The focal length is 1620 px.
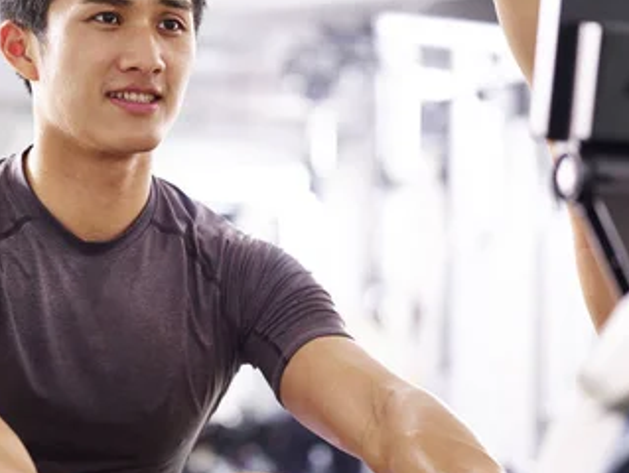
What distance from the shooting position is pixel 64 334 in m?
1.82

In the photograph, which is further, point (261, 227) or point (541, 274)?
point (261, 227)

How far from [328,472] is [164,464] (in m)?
5.44

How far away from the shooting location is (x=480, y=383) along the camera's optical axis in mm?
7085

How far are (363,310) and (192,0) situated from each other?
5913 mm

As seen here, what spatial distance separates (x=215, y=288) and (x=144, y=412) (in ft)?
0.59

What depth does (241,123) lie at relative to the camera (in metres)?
10.9

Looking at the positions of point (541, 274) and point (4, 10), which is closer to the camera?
point (4, 10)

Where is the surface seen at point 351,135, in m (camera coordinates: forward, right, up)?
(9.92, 0.23, 0.62)

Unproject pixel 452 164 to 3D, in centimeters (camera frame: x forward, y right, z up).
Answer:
(701, 60, 31)

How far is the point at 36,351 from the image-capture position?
1.80 metres

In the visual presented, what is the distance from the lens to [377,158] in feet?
24.0

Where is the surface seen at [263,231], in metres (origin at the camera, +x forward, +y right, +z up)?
(9.82, -0.31, 0.03)

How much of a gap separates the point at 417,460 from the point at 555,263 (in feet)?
16.7

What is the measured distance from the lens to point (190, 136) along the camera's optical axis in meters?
11.5

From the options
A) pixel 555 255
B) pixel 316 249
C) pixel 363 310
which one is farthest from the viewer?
pixel 316 249

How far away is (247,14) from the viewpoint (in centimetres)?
866

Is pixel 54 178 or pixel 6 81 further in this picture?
pixel 6 81

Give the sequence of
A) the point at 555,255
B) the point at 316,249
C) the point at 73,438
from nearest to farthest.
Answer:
the point at 73,438 < the point at 555,255 < the point at 316,249

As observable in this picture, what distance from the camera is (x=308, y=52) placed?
7397mm

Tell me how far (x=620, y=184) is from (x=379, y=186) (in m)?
6.35

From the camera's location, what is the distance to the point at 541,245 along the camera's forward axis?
661 cm

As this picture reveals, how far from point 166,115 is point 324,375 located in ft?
1.16
